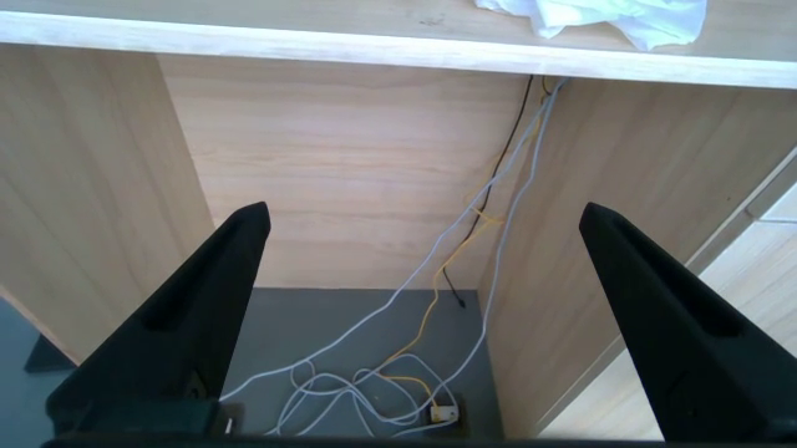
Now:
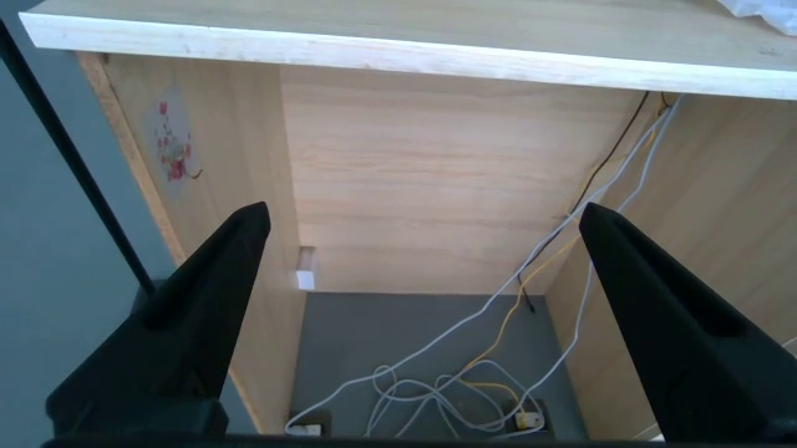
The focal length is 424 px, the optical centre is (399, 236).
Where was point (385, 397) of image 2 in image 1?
[300, 391]
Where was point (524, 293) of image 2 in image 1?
[451, 287]
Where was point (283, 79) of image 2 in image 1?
[164, 70]
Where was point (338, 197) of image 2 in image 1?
[246, 190]
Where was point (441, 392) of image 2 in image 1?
[357, 386]
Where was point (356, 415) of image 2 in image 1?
[270, 406]
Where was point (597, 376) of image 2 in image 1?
[510, 370]
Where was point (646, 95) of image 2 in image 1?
[530, 83]
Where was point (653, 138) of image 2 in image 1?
[542, 128]
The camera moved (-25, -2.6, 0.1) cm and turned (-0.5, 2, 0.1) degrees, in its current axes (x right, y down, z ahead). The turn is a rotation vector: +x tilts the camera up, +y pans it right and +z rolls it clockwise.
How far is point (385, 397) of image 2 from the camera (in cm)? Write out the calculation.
Match in image 1: (300, 391)
Lens distortion: small
Corrected for the turn = (300, 391) rotated by (0.5, -2, -0.1) degrees = (285, 388)
Shift in x = 285 - 385 = -100 px
Pixels from centre = 285 - 399 = -114 px
Depth = (focal length × move right - pixels from centre × move ahead) / shift = (424 × (-25) - (-114) × 0.1) / (-100) = (-10600 - (-11.4)) / (-100) = -10588.6 / (-100) = 105.9 cm
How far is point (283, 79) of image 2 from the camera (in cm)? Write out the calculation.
Match in image 1: (164, 70)
Lens distortion: small
Corrected for the turn = (164, 70) rotated by (0.5, -2, -0.1) degrees = (143, 63)
Shift in x = 143 - 283 = -140 px
Pixels from centre = 143 - 399 = -256 px
Depth = (focal length × move right - pixels from centre × move ahead) / shift = (424 × (-25) - (-256) × 0.1) / (-140) = (-10600 - (-25.6)) / (-140) = -10574.4 / (-140) = 75.5 cm
